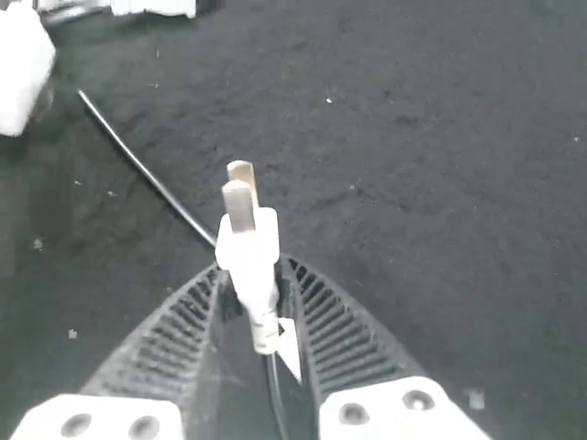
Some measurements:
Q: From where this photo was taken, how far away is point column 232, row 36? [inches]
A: ~8.1 in
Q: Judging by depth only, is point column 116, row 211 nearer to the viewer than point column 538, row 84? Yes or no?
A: Yes
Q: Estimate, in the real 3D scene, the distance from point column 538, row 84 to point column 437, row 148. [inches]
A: ~2.7 in
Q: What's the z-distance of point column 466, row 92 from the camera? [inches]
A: ~8.2 in
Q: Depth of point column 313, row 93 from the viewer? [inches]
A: ~7.9 in
